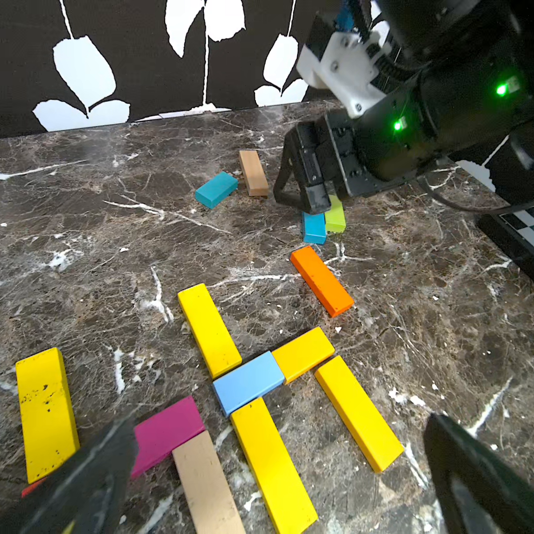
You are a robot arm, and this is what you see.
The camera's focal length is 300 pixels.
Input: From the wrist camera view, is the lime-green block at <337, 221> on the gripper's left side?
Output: No.
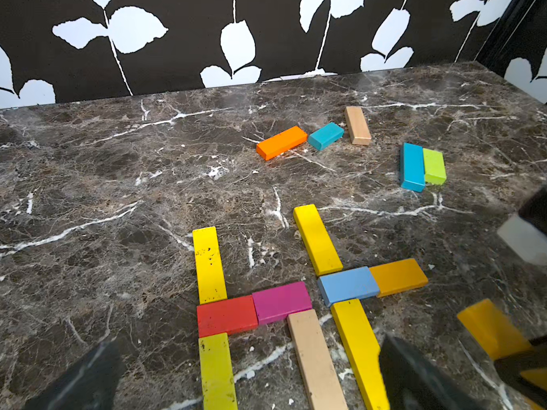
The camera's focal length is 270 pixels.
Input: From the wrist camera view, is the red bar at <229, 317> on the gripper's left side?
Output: Yes.
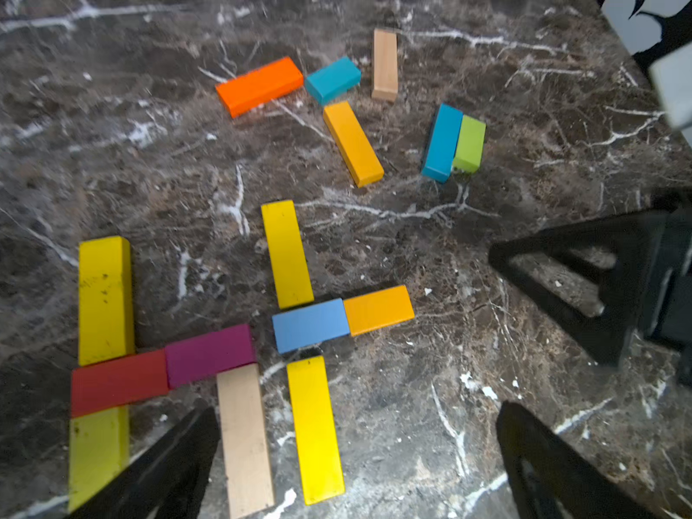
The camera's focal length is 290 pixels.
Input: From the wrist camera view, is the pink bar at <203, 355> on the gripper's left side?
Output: Yes.
